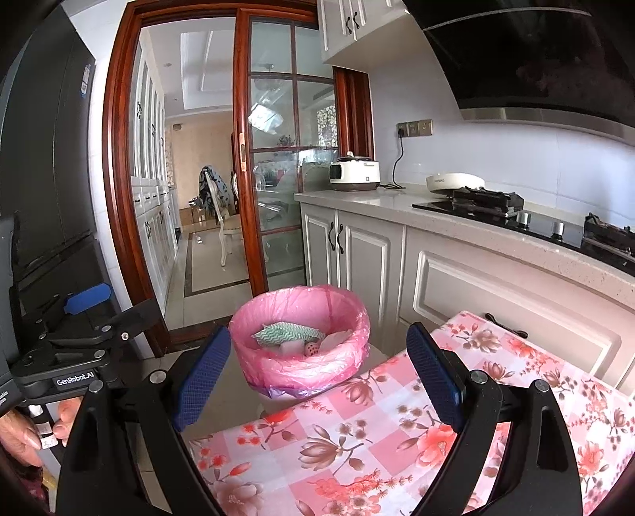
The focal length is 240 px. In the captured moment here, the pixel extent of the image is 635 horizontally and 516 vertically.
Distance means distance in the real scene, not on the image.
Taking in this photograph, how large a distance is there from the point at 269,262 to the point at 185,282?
1251 mm

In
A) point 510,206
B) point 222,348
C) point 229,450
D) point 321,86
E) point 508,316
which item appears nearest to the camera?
point 222,348

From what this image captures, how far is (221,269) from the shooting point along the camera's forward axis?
2486mm

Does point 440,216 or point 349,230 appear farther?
point 349,230

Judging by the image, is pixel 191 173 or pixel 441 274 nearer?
pixel 441 274

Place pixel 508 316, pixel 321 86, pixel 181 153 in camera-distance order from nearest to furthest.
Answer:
pixel 508 316, pixel 321 86, pixel 181 153

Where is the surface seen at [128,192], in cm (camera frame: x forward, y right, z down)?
(97.7, -102.3, -37.3)

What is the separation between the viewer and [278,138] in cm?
132.2

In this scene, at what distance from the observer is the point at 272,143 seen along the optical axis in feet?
4.317

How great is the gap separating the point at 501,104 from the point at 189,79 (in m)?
4.031

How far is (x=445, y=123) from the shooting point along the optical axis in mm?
956

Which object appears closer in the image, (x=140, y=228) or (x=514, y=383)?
(x=514, y=383)

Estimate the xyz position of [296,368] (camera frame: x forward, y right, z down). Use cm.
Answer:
(31.6, -3.2, 14.6)

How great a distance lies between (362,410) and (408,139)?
135.1cm

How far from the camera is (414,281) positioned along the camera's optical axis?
2.301ft

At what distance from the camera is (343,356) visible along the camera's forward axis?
1.109 ft

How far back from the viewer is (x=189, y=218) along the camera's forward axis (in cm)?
480.5

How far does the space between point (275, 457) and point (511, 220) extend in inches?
27.90

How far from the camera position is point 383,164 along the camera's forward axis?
4.702ft

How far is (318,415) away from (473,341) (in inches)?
13.18

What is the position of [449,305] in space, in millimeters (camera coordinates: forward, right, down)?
(591, 353, 117)

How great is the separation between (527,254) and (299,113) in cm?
143.6

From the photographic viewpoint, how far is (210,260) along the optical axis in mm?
2811
